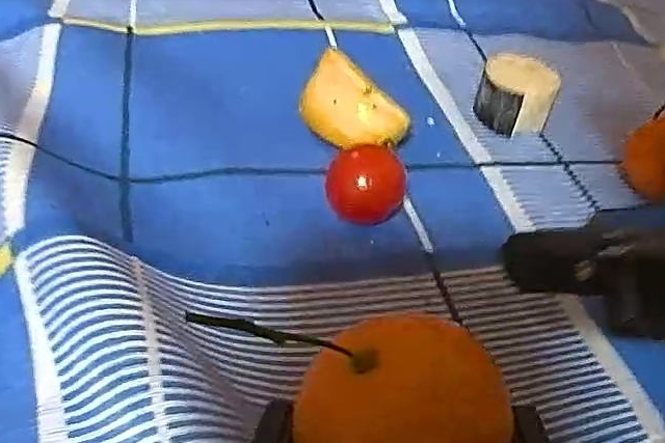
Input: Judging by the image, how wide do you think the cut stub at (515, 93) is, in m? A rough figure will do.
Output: That'd be about 0.03 meters.
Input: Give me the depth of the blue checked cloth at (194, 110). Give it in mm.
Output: The blue checked cloth at (194, 110) sits about 229 millimeters away.
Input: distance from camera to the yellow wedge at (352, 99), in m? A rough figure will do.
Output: Its depth is about 0.22 meters.
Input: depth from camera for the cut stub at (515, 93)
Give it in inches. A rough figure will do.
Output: Maybe 10 inches.
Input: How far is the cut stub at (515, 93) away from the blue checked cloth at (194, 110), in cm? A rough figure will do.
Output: Around 13 centimeters, point to point.
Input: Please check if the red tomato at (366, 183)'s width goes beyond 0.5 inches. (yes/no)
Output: yes
